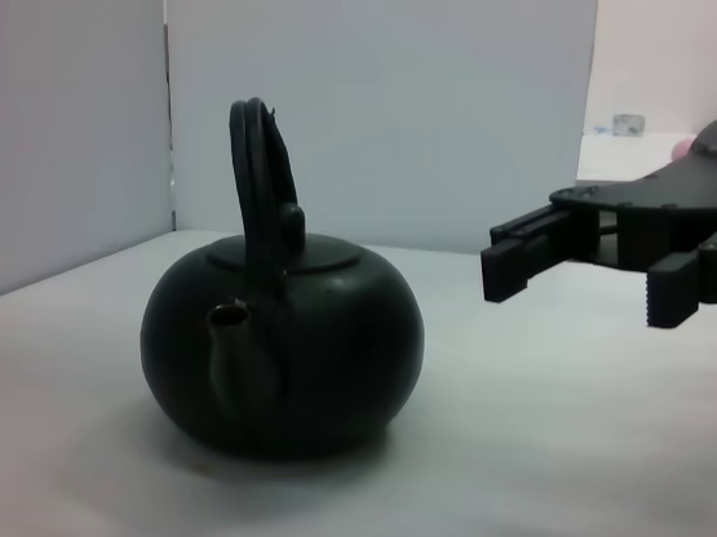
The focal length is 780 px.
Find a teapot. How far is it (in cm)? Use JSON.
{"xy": [282, 334], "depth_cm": 31.8}
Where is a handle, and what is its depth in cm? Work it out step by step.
Location: (270, 212)
Opposite edges: (258, 98), (279, 291)
Apparent size = √((279 − 258)² + (291 − 98)²) = 194 px
Real size ≈ 8.7 cm
Depth = focal length × real size ÷ apparent size = 780 × 8.7 ÷ 194 = 35.0 cm
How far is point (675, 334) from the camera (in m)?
0.529
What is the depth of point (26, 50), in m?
0.606
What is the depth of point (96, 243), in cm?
71.7
